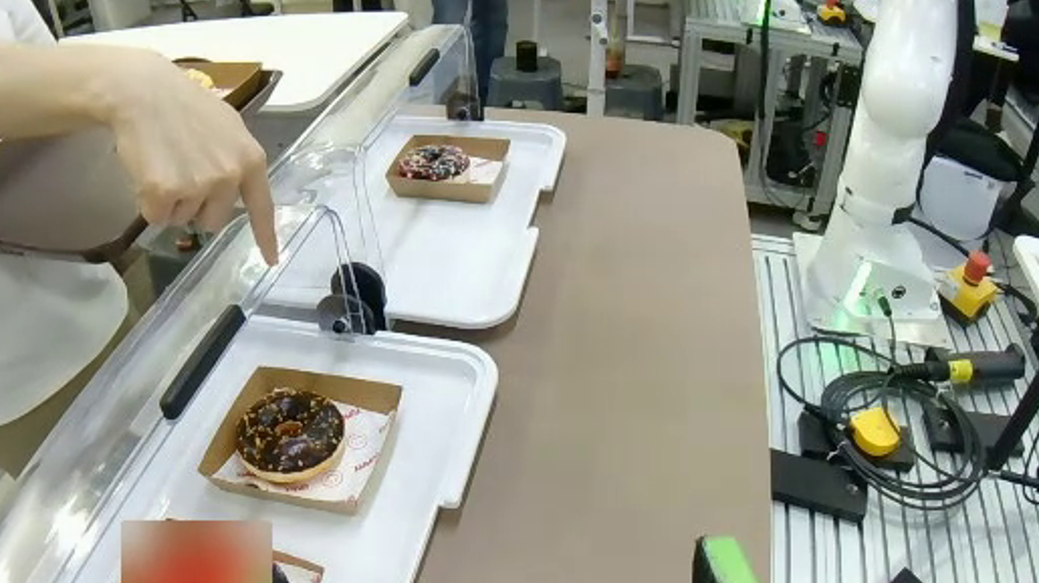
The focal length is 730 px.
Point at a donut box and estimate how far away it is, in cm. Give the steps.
Pixel: (370, 402)
Opposite edges: (223, 421), (383, 452)
Span in the image = √((383 − 223)² + (452 − 421)²) = 163 px
Physical span ≈ 14.4 cm
Distance = focal length × physical span ÷ span in the image = 730 × 14.4 ÷ 163 = 64.5 cm
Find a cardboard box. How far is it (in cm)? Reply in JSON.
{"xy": [467, 186], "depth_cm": 90.3}
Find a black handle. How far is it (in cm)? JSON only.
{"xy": [190, 378], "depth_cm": 44.3}
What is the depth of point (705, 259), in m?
0.86
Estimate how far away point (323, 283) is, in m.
0.79
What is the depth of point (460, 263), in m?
0.82
